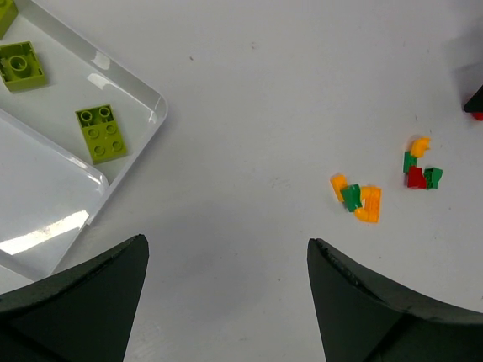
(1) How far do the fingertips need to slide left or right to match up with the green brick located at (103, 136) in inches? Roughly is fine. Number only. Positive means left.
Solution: +5
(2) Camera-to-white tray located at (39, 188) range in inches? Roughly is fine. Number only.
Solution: 12
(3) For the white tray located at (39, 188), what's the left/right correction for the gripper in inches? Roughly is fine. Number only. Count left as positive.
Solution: +7
